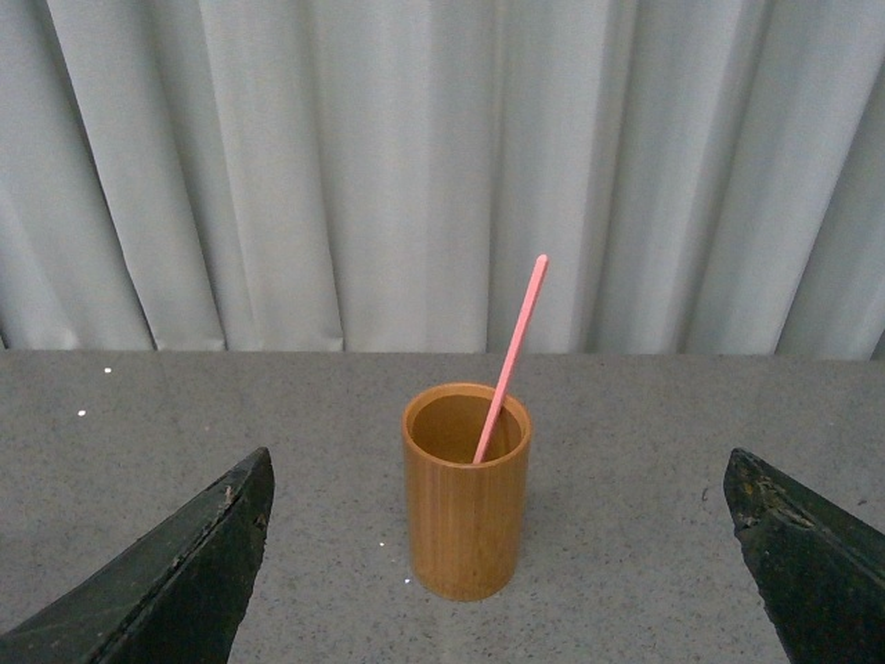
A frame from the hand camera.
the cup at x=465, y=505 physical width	0.07 metres
